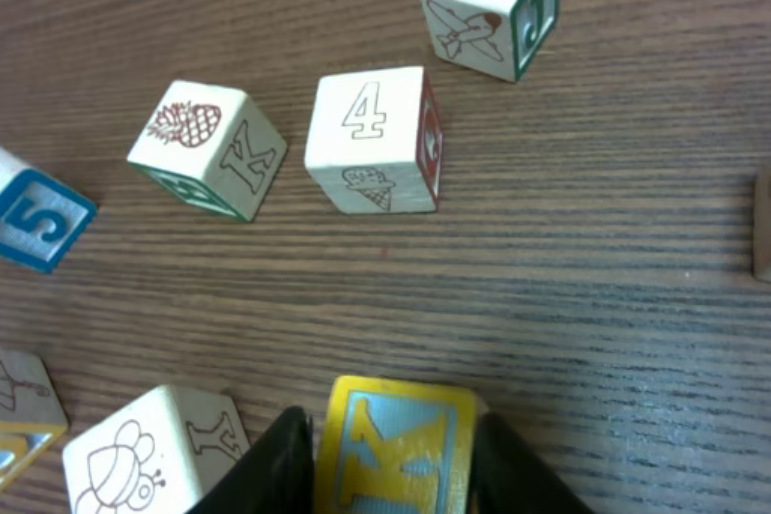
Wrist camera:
**Question:** The white cube located at (x=211, y=146): how far above or below the gripper axis, as the wrist camera sees it (metres)? No need to be exact.
**Answer:** Roughly 0.04 m up.

**Question:** Relative to the gripper, how far over to the left or right is the white cube located at (x=211, y=146) (metres)? No need to be exact.
**Answer:** From here, 0.06 m to the left.

**Question:** How far ahead of the fingertips is the white cube located at (x=211, y=146), measured along the gripper's pointing direction (metres)? No need to be exact.
**Answer:** Approximately 0.07 m.

